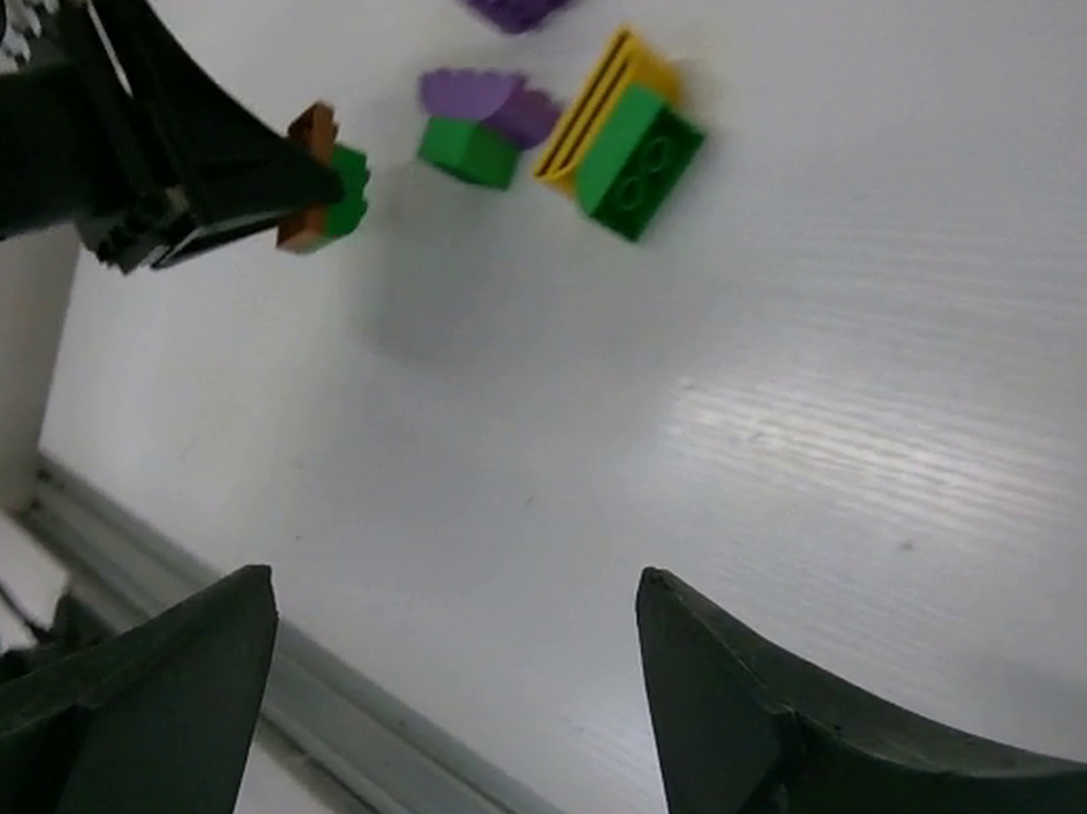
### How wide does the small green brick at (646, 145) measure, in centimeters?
Approx. 5 centimeters.

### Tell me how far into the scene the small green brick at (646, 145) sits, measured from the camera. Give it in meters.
Approx. 0.29 meters.

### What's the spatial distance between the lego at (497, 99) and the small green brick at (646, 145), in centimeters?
Approx. 8 centimeters.

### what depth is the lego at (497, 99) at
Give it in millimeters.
Approx. 335 millimeters.

